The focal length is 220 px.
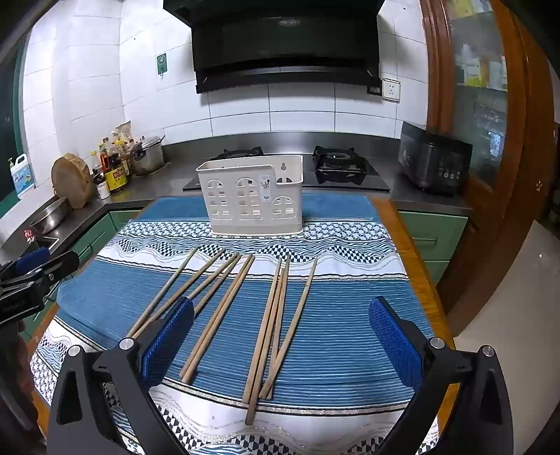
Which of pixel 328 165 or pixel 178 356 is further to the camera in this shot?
pixel 328 165

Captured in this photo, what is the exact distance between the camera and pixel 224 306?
0.935 ft

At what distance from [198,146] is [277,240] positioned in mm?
957

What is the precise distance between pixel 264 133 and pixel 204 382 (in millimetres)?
1072

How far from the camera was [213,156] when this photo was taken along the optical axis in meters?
1.108

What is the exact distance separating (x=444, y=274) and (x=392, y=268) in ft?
2.317

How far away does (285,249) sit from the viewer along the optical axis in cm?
38.6

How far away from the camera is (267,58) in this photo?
72.3cm

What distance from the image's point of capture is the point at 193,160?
109.6cm

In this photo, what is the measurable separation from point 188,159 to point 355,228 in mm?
1081

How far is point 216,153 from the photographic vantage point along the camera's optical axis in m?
1.096

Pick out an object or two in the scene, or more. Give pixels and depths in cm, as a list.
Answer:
- black appliance [434,165]: 56.9 cm
- gas hob [345,165]: 78.8 cm

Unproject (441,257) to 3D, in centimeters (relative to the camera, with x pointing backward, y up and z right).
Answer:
(-69.4, -7.8, 66.1)

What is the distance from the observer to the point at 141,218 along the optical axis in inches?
21.47

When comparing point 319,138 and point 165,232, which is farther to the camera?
point 319,138

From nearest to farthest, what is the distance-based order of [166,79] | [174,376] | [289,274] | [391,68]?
1. [174,376]
2. [289,274]
3. [391,68]
4. [166,79]

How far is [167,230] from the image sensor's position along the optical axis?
0.471 meters

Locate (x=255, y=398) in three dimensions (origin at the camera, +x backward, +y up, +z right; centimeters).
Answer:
(-18.3, -17.1, -2.5)
